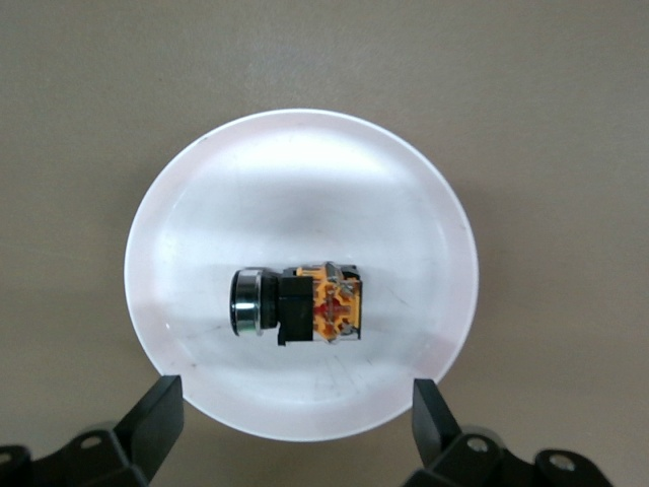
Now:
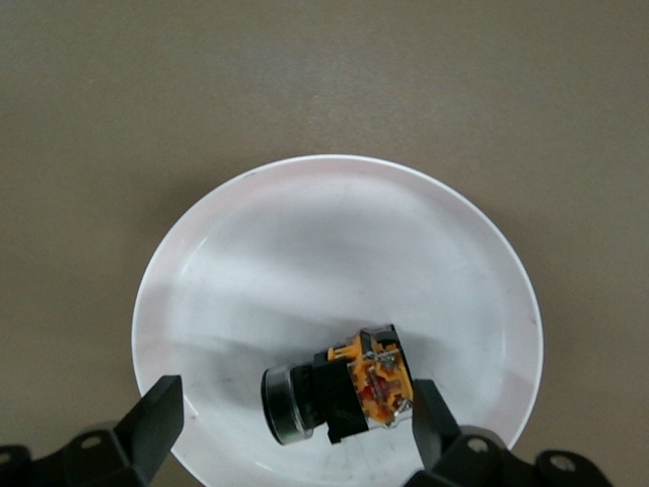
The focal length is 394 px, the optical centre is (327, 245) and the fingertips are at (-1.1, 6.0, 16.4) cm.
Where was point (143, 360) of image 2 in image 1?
[143, 322]
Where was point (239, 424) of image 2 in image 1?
[235, 365]
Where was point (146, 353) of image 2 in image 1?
[143, 314]
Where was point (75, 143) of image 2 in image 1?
[45, 139]
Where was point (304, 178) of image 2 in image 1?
[252, 136]
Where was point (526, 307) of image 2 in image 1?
[457, 219]
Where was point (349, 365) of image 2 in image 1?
[314, 282]
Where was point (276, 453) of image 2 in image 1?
[271, 384]
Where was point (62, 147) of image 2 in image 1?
[33, 144]
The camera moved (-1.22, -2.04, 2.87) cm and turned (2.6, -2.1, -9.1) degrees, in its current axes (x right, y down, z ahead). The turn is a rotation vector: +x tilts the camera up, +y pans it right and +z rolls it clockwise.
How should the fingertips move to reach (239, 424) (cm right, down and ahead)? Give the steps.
In image 1: (235, 365)
Lens distortion: small
Corrected for the turn = (235, 365) rotated by (-2.6, 2.1, 9.1) degrees = (230, 368)
Disparity in y = 368 - 424 = -56 px
Pixels from centre = 368 - 245 = 123 px
Depth = (focal length · move down - pixels from centre · move ahead) / disparity = (394 · (-2.04) - 123 · 2.87) / (-56) = (-803.76 - 353.01) / (-56) = -1156.77 / (-56) = 20.7 cm
Right of the camera = (x - centre x) · depth / focal length = (239 - 327) · 20.7 / 394 = -4.6 cm
Down from the camera = (y - centre y) · depth / focal length = (424 - 245) · 20.7 / 394 = 9.4 cm
Offset = (right, down, depth) - fingertips = (-4.6, 9.4, 20.7) - (-1.1, 6.0, 16.4) = (-3.5, 3.4, 4.3) cm
Between the fingers? no
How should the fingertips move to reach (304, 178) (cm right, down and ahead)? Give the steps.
In image 1: (252, 136)
Lens distortion: small
Corrected for the turn = (252, 136) rotated by (-2.6, 2.1, 9.1) degrees = (284, 146)
Disparity in y = 146 - 178 = -32 px
Pixels from centre = 146 - 245 = -99 px
Depth = (focal length · move down - pixels from centre · move ahead) / disparity = (394 · (-2.04) - (-99) · 2.87) / (-32) = (-803.76 - (-284.13)) / (-32) = -519.63 / (-32) = 16.2 cm
Right of the camera = (x - centre x) · depth / focal length = (304 - 327) · 16.2 / 394 = -0.9 cm
Down from the camera = (y - centre y) · depth / focal length = (178 - 245) · 16.2 / 394 = -2.8 cm
Offset = (right, down, depth) - fingertips = (-0.9, -2.8, 16.2) - (-1.1, 6.0, 16.4) = (0.2, -8.8, -0.2) cm
Between the fingers? no
